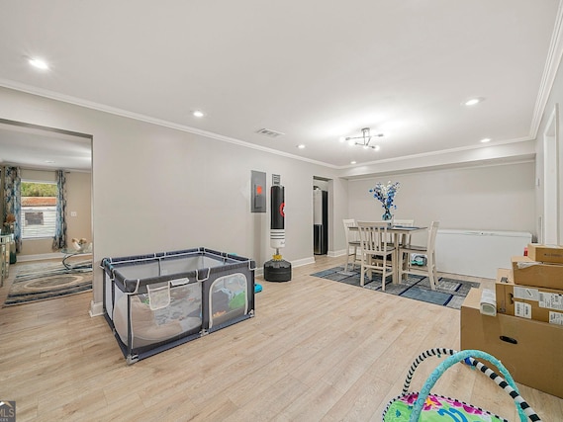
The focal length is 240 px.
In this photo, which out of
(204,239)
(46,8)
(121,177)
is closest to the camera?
(46,8)

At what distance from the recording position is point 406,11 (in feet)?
5.23

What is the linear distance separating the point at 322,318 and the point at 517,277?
68.2 inches

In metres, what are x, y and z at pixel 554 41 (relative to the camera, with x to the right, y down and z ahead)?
(1.99, -1.25, 1.90)

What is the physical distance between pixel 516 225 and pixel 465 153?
168 centimetres

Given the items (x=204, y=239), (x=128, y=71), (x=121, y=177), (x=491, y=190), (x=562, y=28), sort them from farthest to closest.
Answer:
(x=491, y=190), (x=204, y=239), (x=121, y=177), (x=128, y=71), (x=562, y=28)

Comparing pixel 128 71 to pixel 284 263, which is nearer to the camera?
pixel 128 71

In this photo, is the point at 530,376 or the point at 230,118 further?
the point at 230,118

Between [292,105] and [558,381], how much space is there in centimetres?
317

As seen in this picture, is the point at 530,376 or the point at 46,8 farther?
the point at 530,376

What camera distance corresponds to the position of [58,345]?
6.94 ft

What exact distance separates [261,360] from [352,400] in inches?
28.9

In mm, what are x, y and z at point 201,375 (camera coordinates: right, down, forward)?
(-605, 1226, 1792)

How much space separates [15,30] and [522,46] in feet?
12.3

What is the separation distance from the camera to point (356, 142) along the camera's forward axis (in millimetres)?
4415

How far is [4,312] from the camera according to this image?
2.71 m

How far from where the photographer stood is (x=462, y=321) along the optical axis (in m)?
2.06

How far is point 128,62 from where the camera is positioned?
2.05m

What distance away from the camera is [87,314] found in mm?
2765

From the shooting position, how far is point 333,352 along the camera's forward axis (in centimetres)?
215

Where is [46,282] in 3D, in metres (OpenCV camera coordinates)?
(-4.04, 1.22, 3.98)

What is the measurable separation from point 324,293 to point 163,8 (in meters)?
3.59

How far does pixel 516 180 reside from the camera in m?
4.91
